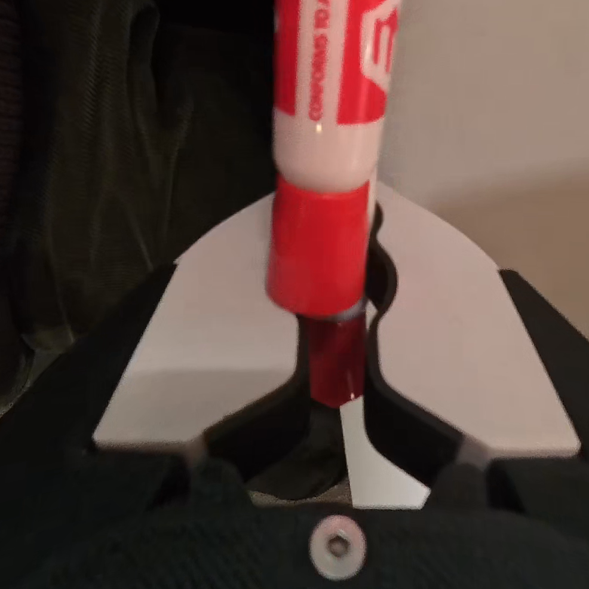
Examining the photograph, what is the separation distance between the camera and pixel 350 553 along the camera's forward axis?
58mm

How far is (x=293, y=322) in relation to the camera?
0.280 feet

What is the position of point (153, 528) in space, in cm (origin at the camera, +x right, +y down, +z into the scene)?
(-1.5, 2.4, 5.8)

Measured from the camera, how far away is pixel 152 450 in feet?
0.230

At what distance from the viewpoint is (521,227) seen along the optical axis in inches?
7.53

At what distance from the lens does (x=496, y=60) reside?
16.4 centimetres

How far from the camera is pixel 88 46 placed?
22.9cm

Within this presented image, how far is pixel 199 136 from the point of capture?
0.253 metres

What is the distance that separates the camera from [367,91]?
63 millimetres

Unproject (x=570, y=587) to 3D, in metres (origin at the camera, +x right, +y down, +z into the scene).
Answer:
(0.028, 0.028, 0.051)

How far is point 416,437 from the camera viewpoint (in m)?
0.074
